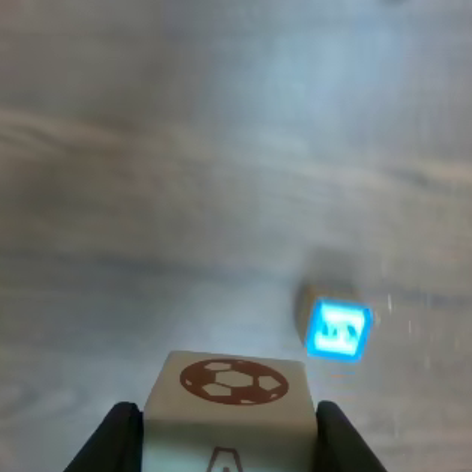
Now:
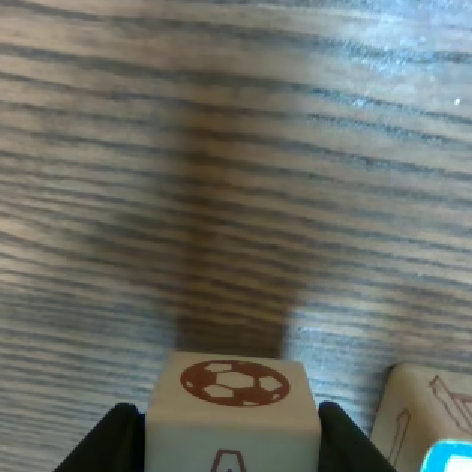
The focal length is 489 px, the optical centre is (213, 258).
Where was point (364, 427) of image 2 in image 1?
[292, 313]
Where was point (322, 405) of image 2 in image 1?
on the gripper
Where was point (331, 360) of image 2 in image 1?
[277, 281]
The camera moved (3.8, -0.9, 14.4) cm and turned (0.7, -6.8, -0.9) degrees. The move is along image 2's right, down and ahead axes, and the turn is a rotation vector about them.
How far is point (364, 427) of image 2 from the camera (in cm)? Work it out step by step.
In image 1: (292, 313)
Lens distortion: small
Corrected for the turn = (292, 313) rotated by (-0.7, 6.8, 0.9) degrees = (352, 322)
Shift in y = 322 - 427 = -105 px
Pixels from centre = 322 - 258 = 64 px
Depth = (focal length · move down - pixels from centre · move ahead) / shift = (489 · (-0.9) - 64 · 14.4) / (-105) = (-440.1 - 921.6) / (-105) = -1361.7 / (-105) = 13.0 cm
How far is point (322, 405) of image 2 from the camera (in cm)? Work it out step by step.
In image 1: it moves with the camera, so can't triangulate
Depth ≈ 9.0 cm
